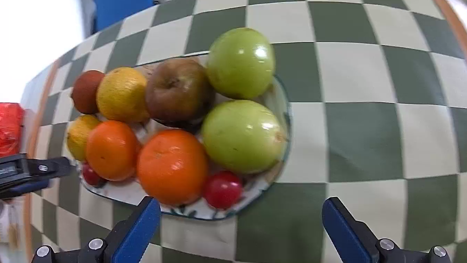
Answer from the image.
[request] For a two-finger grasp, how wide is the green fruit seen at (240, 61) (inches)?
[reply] The physical width of the green fruit seen at (240, 61) comes out to 2.0in.
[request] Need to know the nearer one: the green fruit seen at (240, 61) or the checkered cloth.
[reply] Between the green fruit seen at (240, 61) and the checkered cloth, the one more in the foreground is the green fruit.
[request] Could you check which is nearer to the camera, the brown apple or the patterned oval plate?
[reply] Comparing the brown apple and the patterned oval plate, the smaller distance from the camera belongs to the brown apple.
